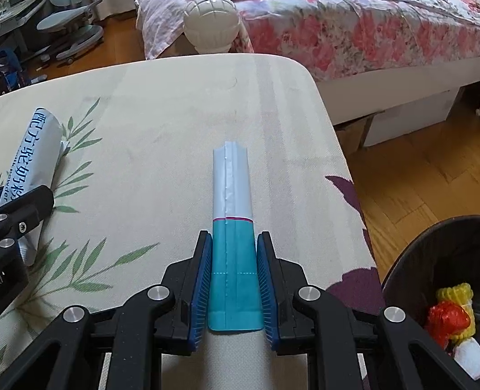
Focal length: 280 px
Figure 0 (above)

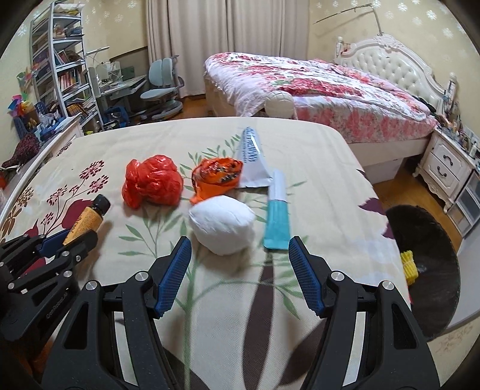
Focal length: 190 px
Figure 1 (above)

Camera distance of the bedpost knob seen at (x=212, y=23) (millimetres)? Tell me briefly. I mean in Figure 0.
368 mm from the camera.
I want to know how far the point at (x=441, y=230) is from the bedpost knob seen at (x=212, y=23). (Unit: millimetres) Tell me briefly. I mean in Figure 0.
Straight line: 406 mm.
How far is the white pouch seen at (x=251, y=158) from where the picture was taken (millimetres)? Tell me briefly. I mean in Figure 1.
Approximately 214 mm.
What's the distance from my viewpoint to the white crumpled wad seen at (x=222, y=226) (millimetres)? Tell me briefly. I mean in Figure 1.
127 mm.
